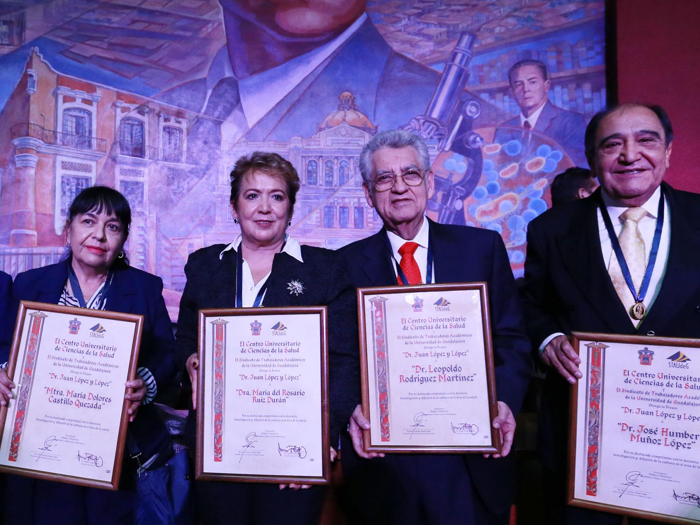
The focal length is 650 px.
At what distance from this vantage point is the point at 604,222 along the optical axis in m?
2.26

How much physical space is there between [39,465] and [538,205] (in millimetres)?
4459

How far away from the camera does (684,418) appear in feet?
6.65

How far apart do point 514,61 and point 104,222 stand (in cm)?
424

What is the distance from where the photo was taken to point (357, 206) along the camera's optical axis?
17.3 feet

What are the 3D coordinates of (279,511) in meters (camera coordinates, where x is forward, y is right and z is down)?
(1.99, -0.22, 0.77)

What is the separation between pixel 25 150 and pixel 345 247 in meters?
3.64

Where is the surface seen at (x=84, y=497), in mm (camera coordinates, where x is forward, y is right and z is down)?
(1965, -848, 755)

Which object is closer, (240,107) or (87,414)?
(87,414)

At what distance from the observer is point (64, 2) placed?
16.0 feet

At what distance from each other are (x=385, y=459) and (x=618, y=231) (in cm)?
102

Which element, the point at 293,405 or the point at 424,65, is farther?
the point at 424,65

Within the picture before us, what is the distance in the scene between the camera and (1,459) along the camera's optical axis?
1837 mm

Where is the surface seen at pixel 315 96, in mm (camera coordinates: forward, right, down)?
(5261, -299, -1317)

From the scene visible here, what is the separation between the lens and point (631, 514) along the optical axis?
2014mm

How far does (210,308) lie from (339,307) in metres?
0.41

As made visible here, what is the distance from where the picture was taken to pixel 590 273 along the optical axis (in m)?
2.18

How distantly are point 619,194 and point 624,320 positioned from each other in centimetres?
40

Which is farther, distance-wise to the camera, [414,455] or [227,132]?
[227,132]

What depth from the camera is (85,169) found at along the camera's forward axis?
4857 millimetres

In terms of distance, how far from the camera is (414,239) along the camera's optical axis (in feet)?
7.23
